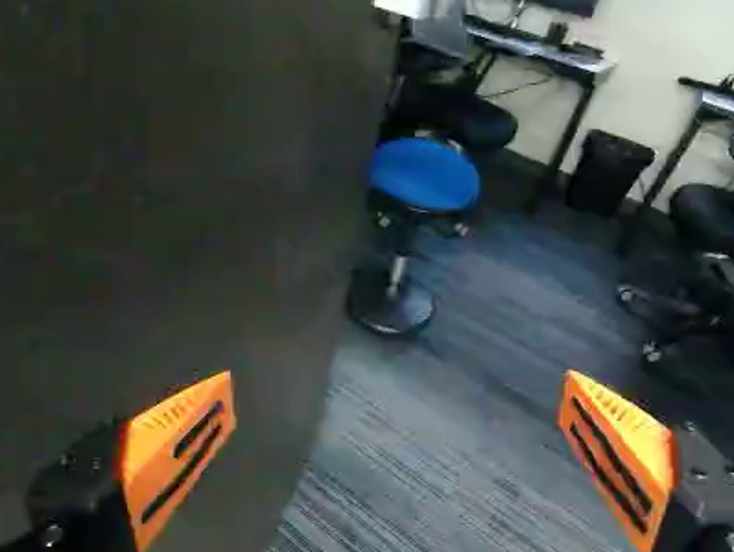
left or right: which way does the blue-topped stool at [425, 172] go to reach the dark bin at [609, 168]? right
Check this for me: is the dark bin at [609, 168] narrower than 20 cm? No.
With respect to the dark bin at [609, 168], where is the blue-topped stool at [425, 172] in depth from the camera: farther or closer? closer
